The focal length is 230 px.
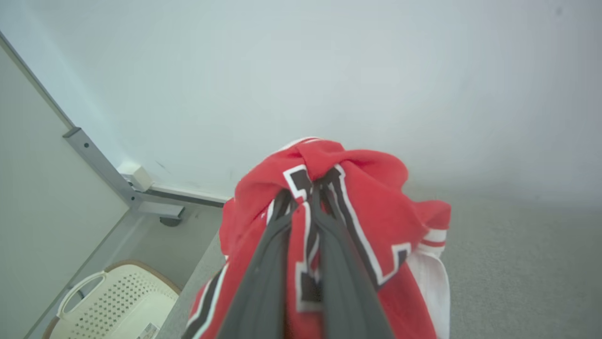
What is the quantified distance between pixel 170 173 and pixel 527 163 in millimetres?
927

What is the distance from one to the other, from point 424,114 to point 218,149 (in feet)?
1.614

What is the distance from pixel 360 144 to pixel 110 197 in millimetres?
791

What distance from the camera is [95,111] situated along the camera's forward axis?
633mm

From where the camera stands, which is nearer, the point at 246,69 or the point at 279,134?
the point at 246,69

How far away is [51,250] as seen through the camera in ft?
1.869

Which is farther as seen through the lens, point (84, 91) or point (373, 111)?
point (84, 91)

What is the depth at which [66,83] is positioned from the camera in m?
0.553

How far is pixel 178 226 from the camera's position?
0.781m

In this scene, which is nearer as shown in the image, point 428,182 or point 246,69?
point 246,69

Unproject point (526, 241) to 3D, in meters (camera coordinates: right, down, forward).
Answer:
(0.302, 0.084, 0.295)

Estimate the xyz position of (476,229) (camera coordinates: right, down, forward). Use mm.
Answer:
(243, 70, 312)

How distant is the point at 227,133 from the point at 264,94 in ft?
0.513

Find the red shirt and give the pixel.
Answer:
(376, 188)

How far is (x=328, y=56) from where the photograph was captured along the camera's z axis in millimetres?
394

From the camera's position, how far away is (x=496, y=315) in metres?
0.231

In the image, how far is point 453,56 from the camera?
34.7 centimetres

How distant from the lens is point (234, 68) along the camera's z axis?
0.448 metres
